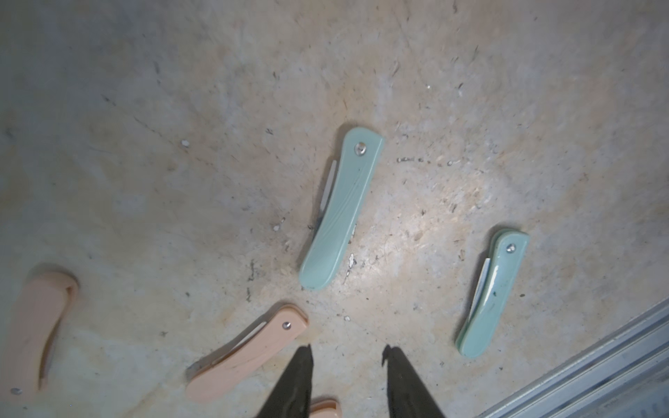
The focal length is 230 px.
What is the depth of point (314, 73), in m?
0.123
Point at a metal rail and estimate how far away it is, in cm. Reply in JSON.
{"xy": [597, 365], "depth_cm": 20.6}
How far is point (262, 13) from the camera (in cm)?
11.4
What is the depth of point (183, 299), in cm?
15.2
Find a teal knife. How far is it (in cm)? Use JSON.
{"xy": [340, 210], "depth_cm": 13.8}
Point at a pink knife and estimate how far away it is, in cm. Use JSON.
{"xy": [250, 354], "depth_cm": 15.9}
